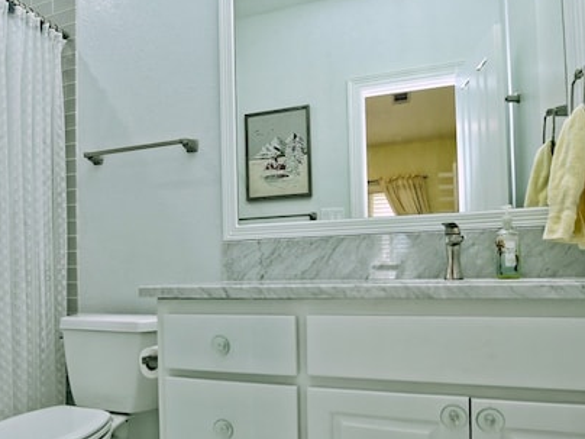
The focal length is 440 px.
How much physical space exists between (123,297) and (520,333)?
146 cm

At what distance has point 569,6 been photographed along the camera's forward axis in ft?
4.51

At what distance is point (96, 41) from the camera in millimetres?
1934

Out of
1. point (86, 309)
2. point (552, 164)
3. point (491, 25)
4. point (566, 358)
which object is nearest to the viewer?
point (566, 358)

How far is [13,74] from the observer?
1655mm

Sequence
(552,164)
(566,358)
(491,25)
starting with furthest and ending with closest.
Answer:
1. (491,25)
2. (552,164)
3. (566,358)

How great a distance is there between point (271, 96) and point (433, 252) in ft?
2.64

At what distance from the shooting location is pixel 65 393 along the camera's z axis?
69.0 inches

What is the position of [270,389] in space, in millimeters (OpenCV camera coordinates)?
(-56, 405, 1007)

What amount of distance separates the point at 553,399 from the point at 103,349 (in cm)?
135

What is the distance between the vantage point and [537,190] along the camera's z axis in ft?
4.58

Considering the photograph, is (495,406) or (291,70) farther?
(291,70)

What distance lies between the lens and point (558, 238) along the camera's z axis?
113 centimetres

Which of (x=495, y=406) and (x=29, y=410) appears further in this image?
(x=29, y=410)

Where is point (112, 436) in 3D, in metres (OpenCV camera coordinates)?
(-0.65, 0.78, 1.44)

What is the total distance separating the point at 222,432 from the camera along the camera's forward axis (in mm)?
1028

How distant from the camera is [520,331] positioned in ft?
2.91

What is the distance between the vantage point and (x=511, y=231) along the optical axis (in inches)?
52.9

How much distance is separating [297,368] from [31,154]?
1403mm

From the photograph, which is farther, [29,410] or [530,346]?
[29,410]

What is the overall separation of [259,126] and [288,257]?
0.50 meters

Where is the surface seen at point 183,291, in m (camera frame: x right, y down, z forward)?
(-0.29, 0.19, 1.10)

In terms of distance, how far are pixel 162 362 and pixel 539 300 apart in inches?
34.6
